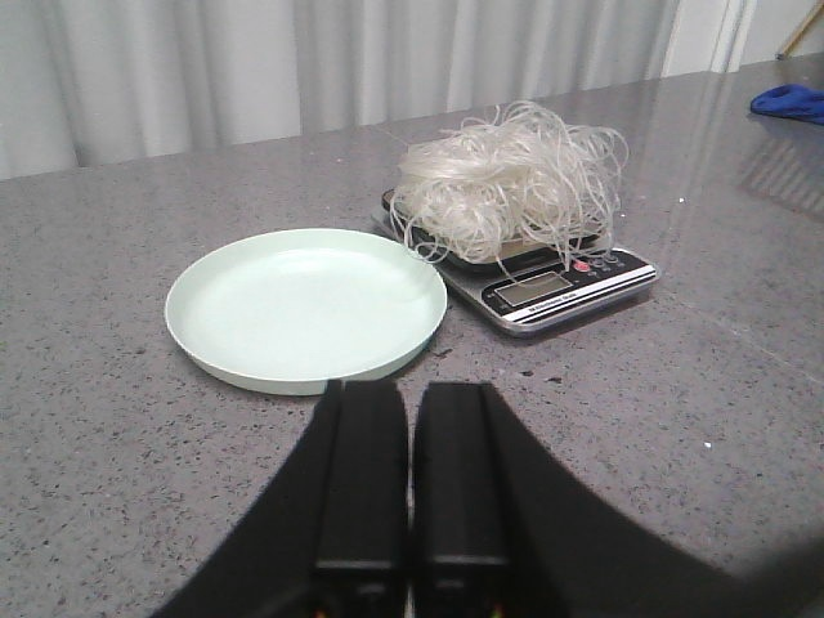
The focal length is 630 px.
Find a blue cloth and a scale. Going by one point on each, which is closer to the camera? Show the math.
Blue cloth: pixel (793, 102), depth ≈ 87.8 cm
Scale: pixel (550, 295), depth ≈ 42.8 cm
Compare the depths: 42.8 < 87.8
Closer: scale
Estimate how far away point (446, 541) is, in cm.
7.8
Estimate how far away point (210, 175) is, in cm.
65.1
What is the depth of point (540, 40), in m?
0.896
